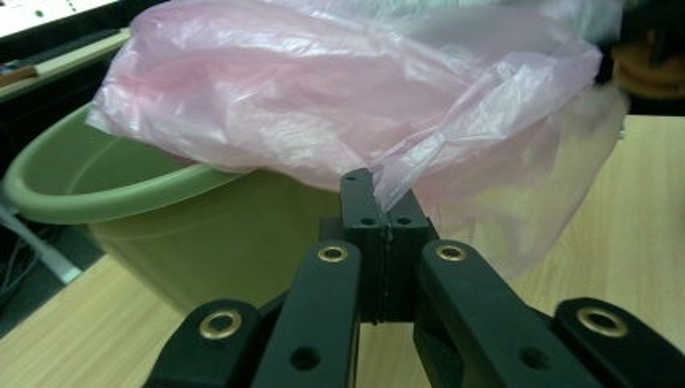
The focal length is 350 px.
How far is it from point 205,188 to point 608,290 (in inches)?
11.75

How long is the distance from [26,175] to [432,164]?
213 mm

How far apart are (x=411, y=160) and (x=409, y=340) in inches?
8.19

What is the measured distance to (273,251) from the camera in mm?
193

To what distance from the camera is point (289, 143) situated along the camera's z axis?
0.407 ft

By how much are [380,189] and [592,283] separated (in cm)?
26.3

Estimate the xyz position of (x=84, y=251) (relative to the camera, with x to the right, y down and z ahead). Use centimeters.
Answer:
(-119.5, 26.5, 161.3)

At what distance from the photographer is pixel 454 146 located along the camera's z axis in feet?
0.36

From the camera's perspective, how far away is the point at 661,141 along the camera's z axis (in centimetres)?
38.0

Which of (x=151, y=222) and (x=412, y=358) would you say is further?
(x=412, y=358)

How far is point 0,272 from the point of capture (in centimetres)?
155.8

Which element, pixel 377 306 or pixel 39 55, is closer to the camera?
pixel 377 306

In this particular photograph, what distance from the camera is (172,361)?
0.05 metres

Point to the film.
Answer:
[453, 138]

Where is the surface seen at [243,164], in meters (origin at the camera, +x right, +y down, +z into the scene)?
(-0.036, -0.011, 0.126)

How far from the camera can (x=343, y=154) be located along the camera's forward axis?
124mm

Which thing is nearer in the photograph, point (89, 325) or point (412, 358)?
point (412, 358)

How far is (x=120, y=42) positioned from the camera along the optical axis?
1.42 meters
